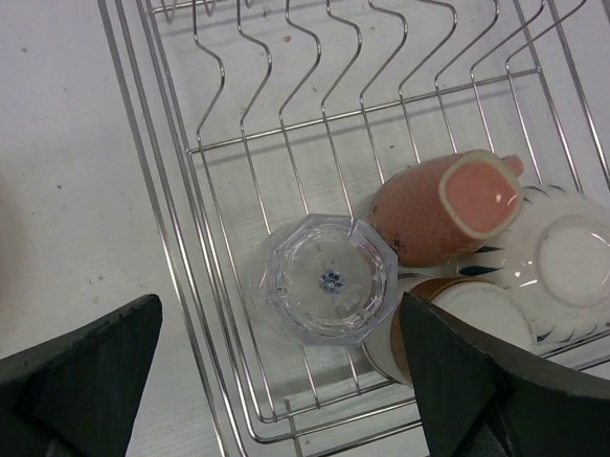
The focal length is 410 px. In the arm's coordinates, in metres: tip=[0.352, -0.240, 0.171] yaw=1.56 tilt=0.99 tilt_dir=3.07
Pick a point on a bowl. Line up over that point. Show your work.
Bowl: at (559, 258)
Where the gripper would land: (273, 320)
Error right in the image ≈ 0.174 m
Error up in the image ≈ 0.035 m
Image right, in the arm's axes = (cos(yaw), sin(yaw)) = (cos(1.56), sin(1.56)) = (0.011, 1.000)
Image up, in the arm's axes = (-sin(yaw), cos(yaw)) = (-1.000, 0.011)
Move = error right × image right + error up × image up = 0.174 × (0.011, 1.000) + 0.035 × (-1.000, 0.011) = (-0.033, 0.174) m
Goal = tip + move = (0.352, -0.240) + (-0.033, 0.174) = (0.319, -0.066) m
Length of the move = √((-0.033)² + 0.174²) = 0.177 m
Lined up before moving (within 0.02 m)? 0.177 ≥ 0.02, so no
